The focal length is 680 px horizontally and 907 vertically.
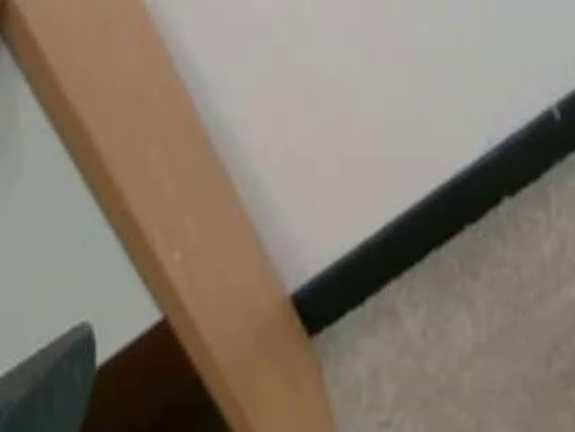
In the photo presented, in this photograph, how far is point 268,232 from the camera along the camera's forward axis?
0.811 m

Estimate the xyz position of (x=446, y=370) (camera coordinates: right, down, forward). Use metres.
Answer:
(0.170, 0.124, 0.715)

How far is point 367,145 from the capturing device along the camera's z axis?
799mm

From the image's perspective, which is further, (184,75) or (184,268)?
(184,75)

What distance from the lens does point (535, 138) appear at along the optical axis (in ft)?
2.739

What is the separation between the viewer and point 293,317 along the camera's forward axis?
79.2cm

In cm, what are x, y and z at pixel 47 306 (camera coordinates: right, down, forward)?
(-14.1, 4.0, 40.6)

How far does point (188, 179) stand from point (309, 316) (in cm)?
33.0

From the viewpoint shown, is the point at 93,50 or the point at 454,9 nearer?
the point at 93,50

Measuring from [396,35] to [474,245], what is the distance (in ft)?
0.716

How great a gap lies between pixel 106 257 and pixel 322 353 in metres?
0.471

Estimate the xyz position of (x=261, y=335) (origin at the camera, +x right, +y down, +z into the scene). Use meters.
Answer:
(-0.022, 0.077, 0.578)

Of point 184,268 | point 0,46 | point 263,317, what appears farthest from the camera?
point 263,317

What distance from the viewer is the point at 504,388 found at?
2.163ft

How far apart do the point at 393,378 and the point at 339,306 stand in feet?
0.426

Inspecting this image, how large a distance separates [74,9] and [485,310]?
50.0 cm

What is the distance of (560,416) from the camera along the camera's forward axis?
60.4cm

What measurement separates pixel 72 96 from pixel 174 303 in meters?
0.105

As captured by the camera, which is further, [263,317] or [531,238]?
[531,238]

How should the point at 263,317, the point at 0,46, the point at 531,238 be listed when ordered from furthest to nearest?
1. the point at 531,238
2. the point at 263,317
3. the point at 0,46

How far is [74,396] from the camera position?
117mm

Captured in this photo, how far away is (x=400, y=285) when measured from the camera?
0.849 metres

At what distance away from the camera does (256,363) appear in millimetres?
518
